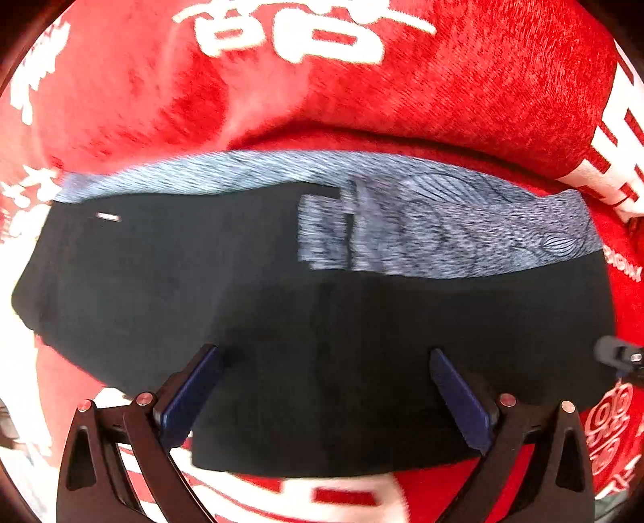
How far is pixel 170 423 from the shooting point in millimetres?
59

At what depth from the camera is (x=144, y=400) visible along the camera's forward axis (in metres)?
0.06

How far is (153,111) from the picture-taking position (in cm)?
13.1

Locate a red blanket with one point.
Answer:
(463, 89)

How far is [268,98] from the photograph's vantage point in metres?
0.13

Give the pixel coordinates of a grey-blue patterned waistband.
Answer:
(463, 225)
